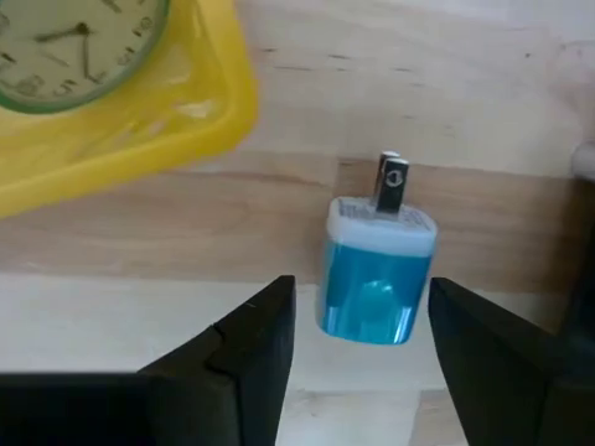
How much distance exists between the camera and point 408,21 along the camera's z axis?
0.362 feet

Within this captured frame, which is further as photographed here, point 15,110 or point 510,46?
point 510,46

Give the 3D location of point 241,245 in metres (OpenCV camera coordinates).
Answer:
(-0.018, 0.007, 0.128)

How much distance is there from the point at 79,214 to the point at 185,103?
4.7 cm

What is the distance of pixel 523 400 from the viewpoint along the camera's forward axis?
60 millimetres

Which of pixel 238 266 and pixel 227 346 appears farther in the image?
pixel 238 266

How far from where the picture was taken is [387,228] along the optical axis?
0.320 ft

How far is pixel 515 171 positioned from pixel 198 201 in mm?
100

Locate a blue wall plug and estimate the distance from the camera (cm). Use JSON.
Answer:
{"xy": [377, 288], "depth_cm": 10.0}

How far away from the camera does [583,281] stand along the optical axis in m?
0.115

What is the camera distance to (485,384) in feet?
0.236

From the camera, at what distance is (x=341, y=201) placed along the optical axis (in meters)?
0.110

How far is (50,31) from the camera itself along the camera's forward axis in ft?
0.264

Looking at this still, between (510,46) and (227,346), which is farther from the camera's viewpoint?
(510,46)

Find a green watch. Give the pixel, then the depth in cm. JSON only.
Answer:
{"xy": [46, 50], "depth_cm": 8.2}

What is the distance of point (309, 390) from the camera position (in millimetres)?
146

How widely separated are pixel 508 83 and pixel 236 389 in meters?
0.113

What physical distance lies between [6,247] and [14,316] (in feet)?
0.078

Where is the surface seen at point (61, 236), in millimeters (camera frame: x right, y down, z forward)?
(-71, 4, 125)
